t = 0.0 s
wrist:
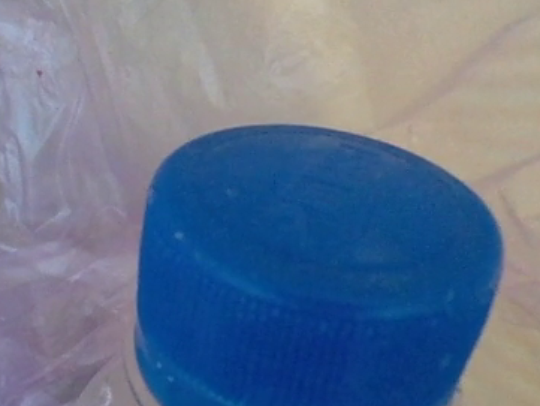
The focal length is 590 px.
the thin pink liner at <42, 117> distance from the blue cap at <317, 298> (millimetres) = 122
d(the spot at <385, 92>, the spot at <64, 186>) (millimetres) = 94
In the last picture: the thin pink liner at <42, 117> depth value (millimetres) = 149
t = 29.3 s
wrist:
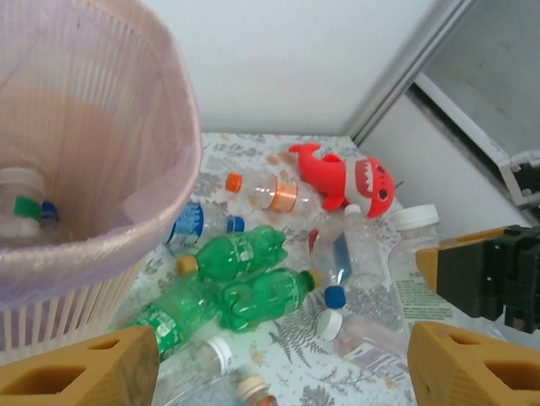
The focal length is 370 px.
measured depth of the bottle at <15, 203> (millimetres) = 317
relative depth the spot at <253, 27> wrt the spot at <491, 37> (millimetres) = -145
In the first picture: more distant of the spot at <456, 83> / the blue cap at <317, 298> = spot at <456, 83>
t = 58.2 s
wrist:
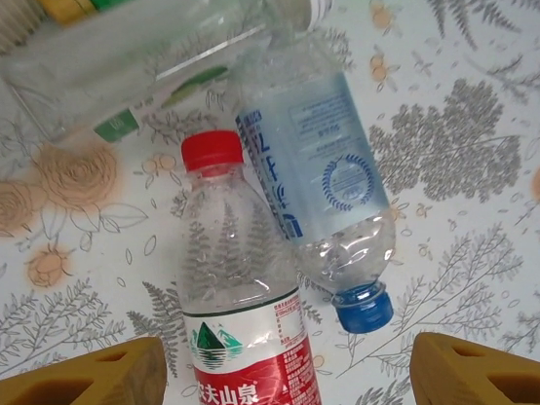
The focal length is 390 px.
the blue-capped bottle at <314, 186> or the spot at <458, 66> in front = blue-capped bottle at <314, 186>
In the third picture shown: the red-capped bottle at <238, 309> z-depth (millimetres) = 175
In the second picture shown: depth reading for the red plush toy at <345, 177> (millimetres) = 707
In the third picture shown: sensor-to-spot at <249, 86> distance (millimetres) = 190
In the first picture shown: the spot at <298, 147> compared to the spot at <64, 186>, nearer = spot at <298, 147>
